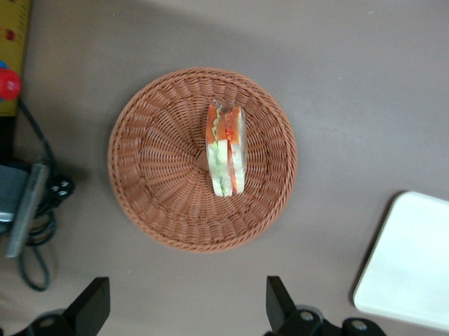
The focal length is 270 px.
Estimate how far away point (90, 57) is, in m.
0.423
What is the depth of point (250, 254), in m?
0.516
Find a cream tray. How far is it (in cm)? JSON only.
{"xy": [414, 266], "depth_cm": 54.4}
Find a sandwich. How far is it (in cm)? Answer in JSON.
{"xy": [226, 150], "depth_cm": 34.7}
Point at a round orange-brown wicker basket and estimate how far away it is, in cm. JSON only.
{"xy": [155, 176], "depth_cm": 45.6}
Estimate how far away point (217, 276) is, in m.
0.520
